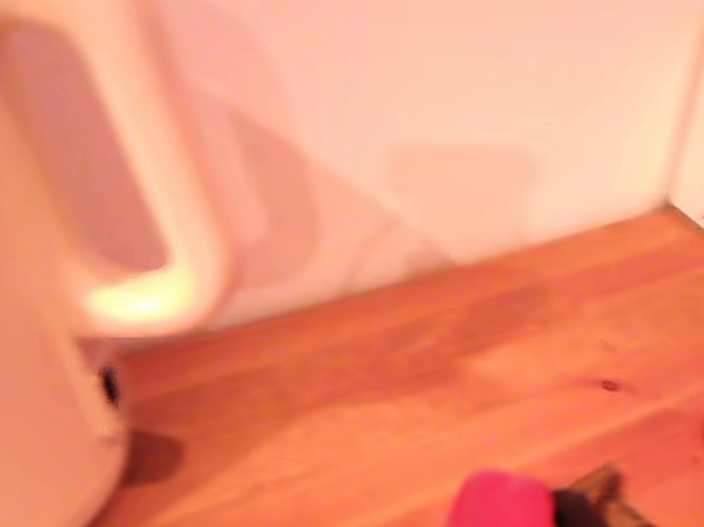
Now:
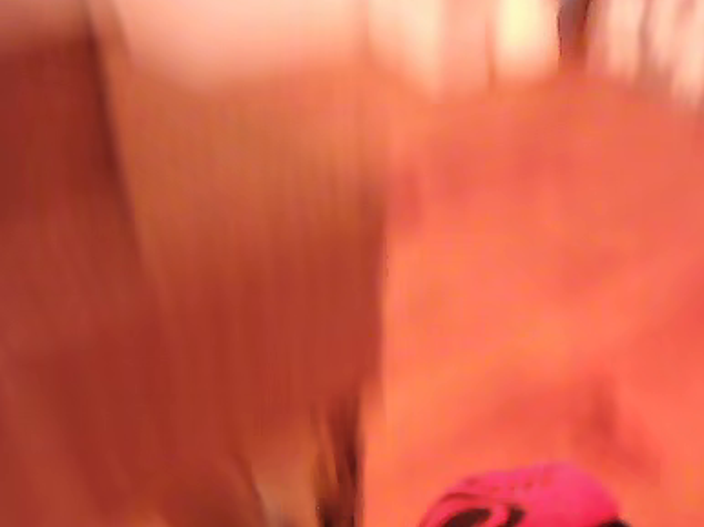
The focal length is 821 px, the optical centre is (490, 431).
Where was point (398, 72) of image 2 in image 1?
[702, 225]
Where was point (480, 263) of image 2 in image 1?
out of view
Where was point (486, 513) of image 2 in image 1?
moved
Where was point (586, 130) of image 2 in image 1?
out of view
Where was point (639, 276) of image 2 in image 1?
out of view
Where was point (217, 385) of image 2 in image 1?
out of view
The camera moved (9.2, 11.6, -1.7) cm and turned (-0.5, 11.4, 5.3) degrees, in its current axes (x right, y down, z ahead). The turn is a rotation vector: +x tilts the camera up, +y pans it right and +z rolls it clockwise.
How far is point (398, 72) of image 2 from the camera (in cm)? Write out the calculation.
Same point in image 1: (702, 225)
Lens distortion: small
With the camera's turn undone = (702, 225) rotated by (0.5, -11.4, -5.3) degrees = (515, 212)
Disparity in y = 212 − 72 = 140 px
Pixels from centre = 212 − 431 = -219 px
Depth = (focal length × move down − pixels from centre × move ahead) ÷ disparity = (821 × 11.6 − (-219) × (-1.7)) ÷ 140 = (9523.6 − 372.3) ÷ 140 = 9151.3 ÷ 140 = 65.4 cm
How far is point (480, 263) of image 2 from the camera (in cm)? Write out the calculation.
Same point in image 1: out of view, so can't triangulate
Depth ≈ 48.7 cm
